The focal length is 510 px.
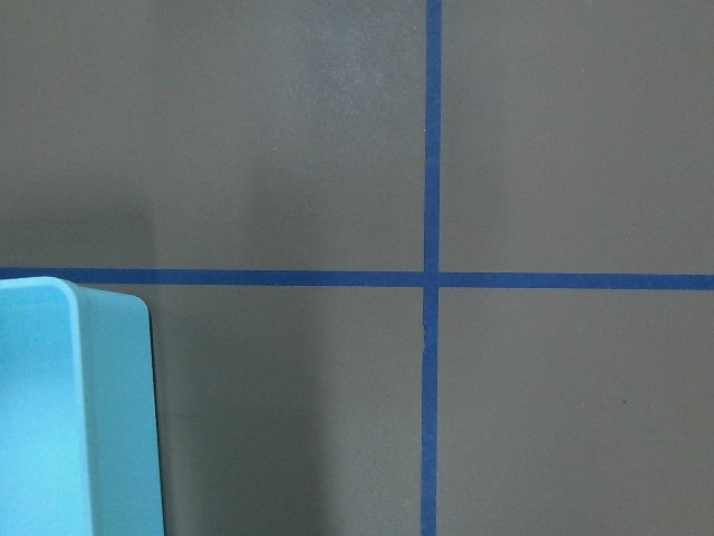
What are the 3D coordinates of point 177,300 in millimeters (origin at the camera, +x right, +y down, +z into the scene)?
(-118, 23, 338)

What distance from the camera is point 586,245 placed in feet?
1.085

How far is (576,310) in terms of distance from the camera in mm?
331

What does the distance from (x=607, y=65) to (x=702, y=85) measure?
6.2cm

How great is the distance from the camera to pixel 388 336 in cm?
33.4

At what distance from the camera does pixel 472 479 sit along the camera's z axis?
33.1 centimetres

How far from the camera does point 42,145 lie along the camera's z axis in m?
0.342

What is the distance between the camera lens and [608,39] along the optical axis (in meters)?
0.332

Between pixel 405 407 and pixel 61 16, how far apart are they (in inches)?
13.62

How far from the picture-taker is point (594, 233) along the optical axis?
0.331m

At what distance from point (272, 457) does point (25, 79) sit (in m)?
0.301

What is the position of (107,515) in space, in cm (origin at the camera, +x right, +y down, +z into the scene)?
(-12.4, 12.4, 25.5)

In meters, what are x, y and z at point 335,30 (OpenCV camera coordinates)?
(-0.014, -0.154, 0.338)

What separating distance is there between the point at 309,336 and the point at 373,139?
0.135 meters

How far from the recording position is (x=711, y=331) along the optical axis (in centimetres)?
32.8

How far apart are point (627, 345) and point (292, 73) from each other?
279 mm

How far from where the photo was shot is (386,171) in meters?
0.335

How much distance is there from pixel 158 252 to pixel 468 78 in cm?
23.2
